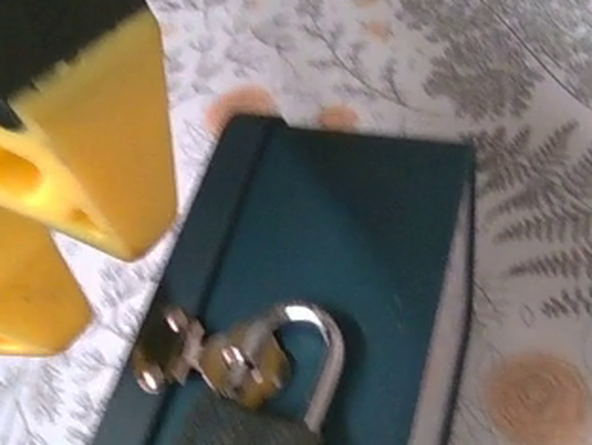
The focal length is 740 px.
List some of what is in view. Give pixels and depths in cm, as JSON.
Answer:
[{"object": "keys", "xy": [186, 355], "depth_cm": 18.5}, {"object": "blue box", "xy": [384, 226], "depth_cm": 19.9}]

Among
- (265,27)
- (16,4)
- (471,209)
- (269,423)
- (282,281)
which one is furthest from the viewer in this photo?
(265,27)

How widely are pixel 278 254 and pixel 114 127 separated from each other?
0.088m

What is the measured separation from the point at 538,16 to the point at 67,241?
0.278m

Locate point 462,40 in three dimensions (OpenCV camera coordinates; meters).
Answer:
(0.089, -0.097, 0.405)

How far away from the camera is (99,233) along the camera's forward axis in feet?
0.407

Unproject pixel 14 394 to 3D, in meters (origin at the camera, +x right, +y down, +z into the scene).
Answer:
(-0.134, 0.082, 0.342)

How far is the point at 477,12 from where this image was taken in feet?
1.359

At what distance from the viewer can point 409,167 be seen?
0.209m

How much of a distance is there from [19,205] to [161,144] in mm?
27

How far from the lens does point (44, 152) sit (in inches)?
4.28

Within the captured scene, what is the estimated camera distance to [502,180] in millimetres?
349

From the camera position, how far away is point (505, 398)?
0.292 m

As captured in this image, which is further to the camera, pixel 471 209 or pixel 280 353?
pixel 471 209

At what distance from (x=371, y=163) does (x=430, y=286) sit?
0.143ft

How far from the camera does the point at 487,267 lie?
1.069 ft

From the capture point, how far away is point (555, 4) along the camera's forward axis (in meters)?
0.404

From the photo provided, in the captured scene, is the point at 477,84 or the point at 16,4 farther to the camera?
the point at 477,84
